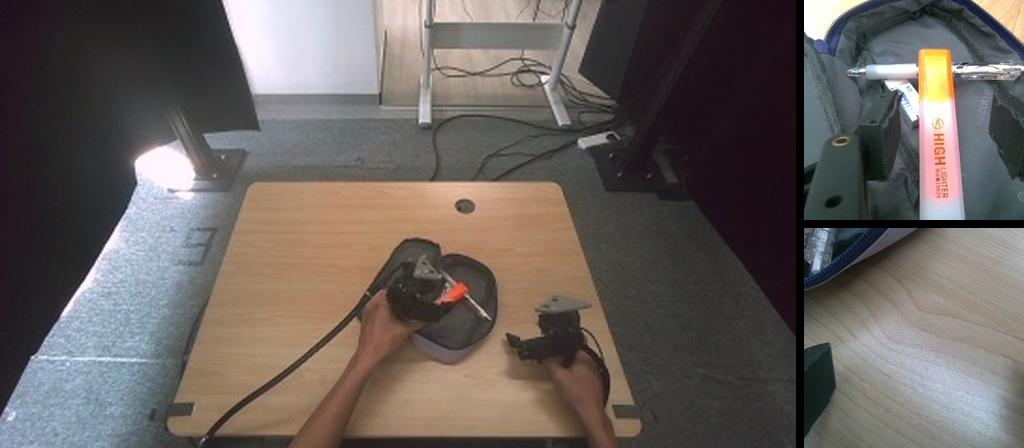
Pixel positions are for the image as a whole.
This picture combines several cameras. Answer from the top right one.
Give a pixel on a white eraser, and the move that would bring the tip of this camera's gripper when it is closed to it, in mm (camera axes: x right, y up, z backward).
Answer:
(906, 104), offset (-21, 0, -43)

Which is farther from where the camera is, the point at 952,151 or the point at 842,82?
the point at 842,82

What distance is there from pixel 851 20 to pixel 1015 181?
0.18m

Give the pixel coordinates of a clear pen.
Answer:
(977, 71)

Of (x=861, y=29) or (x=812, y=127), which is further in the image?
(x=861, y=29)

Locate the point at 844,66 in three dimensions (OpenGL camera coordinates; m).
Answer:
(-0.054, 0.035, -0.163)

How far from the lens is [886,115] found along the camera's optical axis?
8.9 centimetres

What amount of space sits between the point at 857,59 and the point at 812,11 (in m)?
0.09

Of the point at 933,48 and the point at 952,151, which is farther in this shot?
the point at 933,48

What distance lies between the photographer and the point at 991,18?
0.16m

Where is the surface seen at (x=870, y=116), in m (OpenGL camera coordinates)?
(-0.018, -0.003, -0.085)

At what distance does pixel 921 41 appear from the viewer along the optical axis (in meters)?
0.18

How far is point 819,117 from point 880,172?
68 millimetres

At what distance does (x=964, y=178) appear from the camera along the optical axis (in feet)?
0.44

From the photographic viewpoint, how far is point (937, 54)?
14.4 centimetres

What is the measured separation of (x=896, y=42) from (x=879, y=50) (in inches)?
0.71

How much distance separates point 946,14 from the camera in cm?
18.4

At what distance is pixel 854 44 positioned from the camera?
0.587ft

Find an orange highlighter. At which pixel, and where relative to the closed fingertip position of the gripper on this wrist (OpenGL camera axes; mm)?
(936, 137), offset (-1, -22, -16)

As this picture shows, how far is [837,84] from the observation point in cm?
14.8
